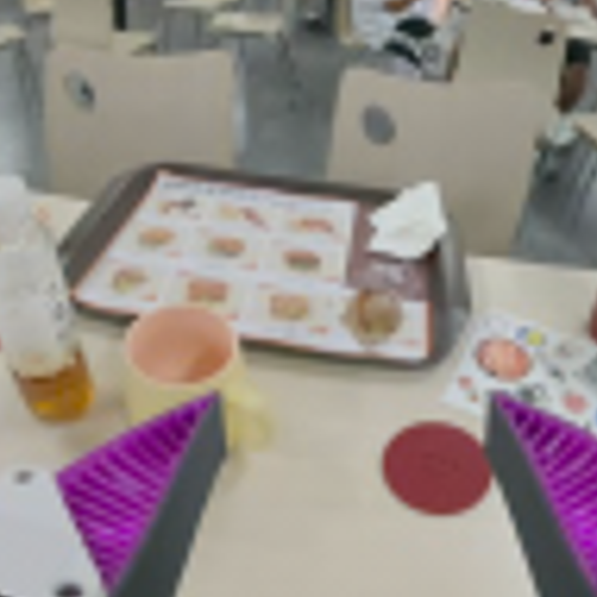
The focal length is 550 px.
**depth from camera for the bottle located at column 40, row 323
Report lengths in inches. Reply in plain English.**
Roughly 14.1 inches.

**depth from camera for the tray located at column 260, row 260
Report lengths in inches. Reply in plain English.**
Roughly 23.6 inches.

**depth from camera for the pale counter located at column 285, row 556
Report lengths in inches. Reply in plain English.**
Roughly 14.1 inches.

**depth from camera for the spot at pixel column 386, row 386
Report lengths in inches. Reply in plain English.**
Roughly 19.1 inches.

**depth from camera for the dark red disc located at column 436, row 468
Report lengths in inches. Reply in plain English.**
Roughly 16.5 inches.

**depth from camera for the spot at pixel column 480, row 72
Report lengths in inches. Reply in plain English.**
Roughly 64.1 inches.

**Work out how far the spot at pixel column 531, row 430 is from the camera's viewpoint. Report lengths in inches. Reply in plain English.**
Depth: 4.9 inches.

